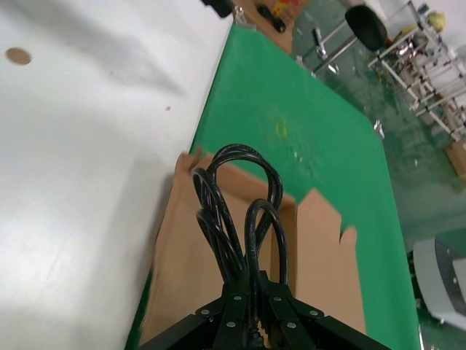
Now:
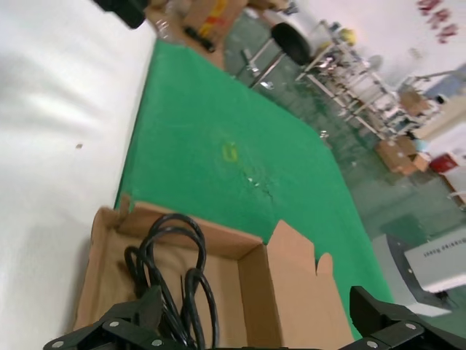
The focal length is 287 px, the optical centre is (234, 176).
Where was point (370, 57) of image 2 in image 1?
[460, 46]
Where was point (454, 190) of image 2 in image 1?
out of view
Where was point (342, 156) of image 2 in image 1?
[406, 153]
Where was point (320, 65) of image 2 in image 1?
[398, 51]
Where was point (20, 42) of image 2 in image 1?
[134, 26]
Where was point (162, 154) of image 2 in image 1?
[226, 123]
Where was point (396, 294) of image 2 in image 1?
[434, 300]
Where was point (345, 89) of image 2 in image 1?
[422, 80]
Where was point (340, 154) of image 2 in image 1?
[404, 150]
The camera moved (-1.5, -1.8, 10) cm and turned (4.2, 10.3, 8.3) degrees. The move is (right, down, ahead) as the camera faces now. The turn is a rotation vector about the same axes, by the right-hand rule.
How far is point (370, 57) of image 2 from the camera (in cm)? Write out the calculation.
Match in image 1: (460, 46)
Lens distortion: small
Corrected for the turn = (460, 46) rotated by (-4.2, -10.3, -8.3) degrees = (365, 59)
Disparity in x = 365 - 370 = -5 px, too small to triangulate
Estimated depth ≈ 465.2 cm
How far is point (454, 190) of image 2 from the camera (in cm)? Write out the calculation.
Match in image 1: out of view, so can't triangulate
Estimated depth ≈ 595.4 cm
